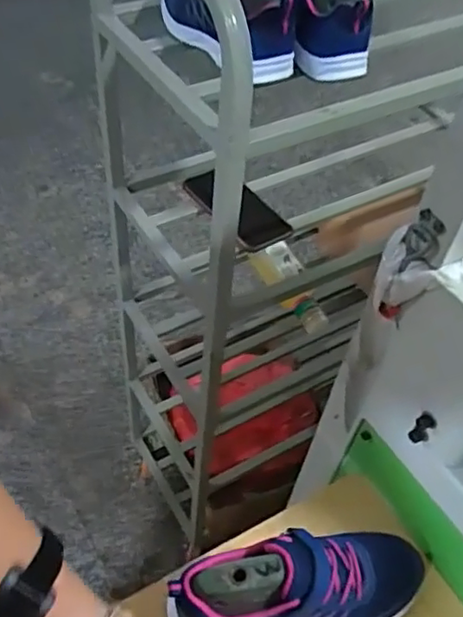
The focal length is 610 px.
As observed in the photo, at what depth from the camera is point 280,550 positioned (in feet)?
1.728

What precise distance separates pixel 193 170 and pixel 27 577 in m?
0.638

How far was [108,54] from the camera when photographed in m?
0.705

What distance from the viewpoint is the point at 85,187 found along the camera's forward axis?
2262 mm

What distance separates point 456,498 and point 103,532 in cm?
102.4

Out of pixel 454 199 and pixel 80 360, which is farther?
pixel 80 360

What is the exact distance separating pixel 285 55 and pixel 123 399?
1.184 metres

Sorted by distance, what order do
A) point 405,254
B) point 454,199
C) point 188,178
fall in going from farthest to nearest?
point 188,178 > point 405,254 > point 454,199

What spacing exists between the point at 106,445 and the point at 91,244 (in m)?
0.724

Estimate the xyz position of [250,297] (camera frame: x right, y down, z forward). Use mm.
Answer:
(22, -14, 753)

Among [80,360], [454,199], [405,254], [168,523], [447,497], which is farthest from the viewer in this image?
[80,360]

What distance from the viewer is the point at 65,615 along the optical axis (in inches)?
15.09

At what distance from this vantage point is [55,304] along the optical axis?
1830 mm

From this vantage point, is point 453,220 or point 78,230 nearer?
point 453,220

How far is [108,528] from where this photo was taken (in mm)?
1391

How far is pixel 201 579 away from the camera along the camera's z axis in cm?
51.1

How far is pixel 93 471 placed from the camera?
4.892 feet

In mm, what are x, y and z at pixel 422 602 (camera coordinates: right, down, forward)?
(193, 300, 623)

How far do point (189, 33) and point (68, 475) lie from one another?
3.812 feet

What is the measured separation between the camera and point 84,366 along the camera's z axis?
5.529ft

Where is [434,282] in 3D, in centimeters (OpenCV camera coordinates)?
(16.1, -2.0, 49.9)

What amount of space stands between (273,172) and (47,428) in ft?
3.299

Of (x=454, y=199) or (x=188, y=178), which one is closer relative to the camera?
(x=454, y=199)
